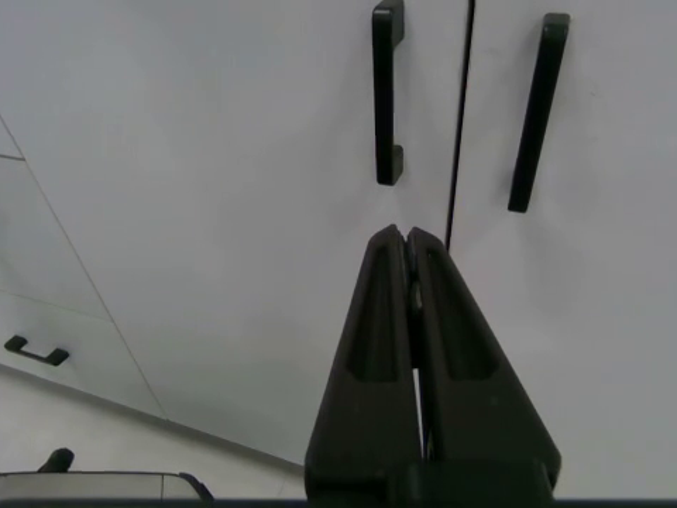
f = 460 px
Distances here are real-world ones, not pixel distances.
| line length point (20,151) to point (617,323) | 50.9 cm |
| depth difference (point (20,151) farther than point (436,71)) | 19.3 cm |
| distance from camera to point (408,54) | 24.5 cm |
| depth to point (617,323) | 29.6 cm |
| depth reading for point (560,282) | 29.4 cm |
